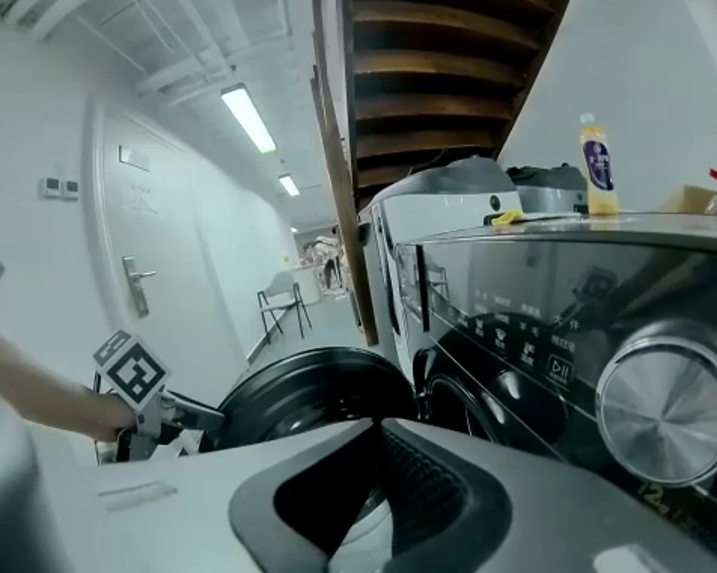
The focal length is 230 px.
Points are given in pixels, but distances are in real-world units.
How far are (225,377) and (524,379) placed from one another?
215.9 cm

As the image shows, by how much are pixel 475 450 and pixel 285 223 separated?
4.41 m

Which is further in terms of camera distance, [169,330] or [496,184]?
[169,330]

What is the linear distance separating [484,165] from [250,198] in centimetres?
345.3

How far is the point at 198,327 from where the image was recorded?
1572 millimetres

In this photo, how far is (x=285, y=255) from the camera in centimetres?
400.8

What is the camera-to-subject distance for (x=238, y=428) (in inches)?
11.07

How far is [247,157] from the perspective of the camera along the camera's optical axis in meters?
2.97

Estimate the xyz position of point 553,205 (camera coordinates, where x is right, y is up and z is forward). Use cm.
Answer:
(86.3, 39.0, 80.1)

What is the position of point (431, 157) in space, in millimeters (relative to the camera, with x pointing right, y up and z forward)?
(534, 992, 1582)

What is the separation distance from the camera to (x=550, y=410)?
0.333 ft

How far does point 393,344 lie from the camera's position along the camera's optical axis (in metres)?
1.01

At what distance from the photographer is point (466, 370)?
0.21 metres

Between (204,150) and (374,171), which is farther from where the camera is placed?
(204,150)

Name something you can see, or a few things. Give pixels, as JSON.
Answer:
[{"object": "control knob", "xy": [668, 409]}]

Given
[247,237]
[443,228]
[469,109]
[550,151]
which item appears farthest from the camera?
[247,237]

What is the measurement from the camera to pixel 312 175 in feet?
12.88

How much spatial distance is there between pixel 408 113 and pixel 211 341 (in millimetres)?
2164
